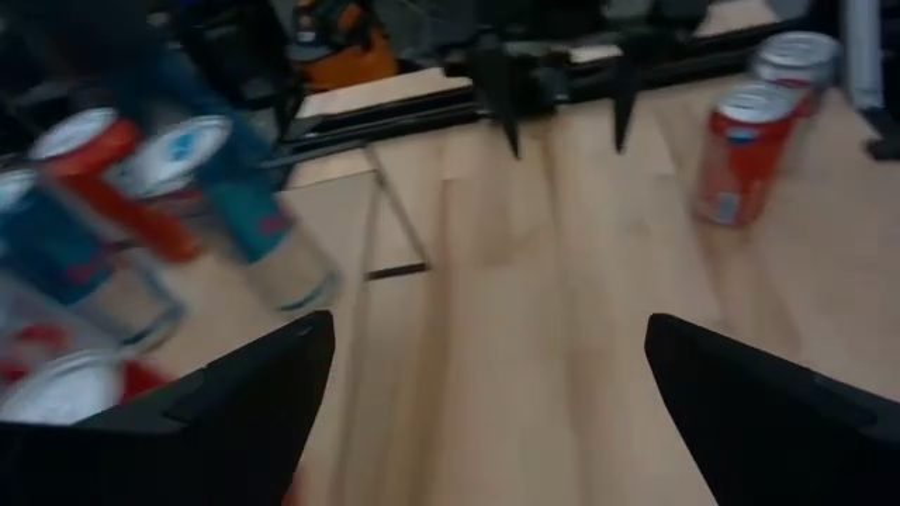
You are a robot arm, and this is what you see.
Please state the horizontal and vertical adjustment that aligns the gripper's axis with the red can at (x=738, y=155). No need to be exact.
229mm right, then 7mm up.
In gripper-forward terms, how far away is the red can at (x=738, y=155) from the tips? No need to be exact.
290mm.
